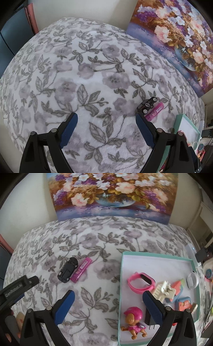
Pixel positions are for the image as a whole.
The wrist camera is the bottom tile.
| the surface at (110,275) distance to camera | 211 mm |
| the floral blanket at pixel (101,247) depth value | 249 mm |
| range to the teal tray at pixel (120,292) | 162 mm |
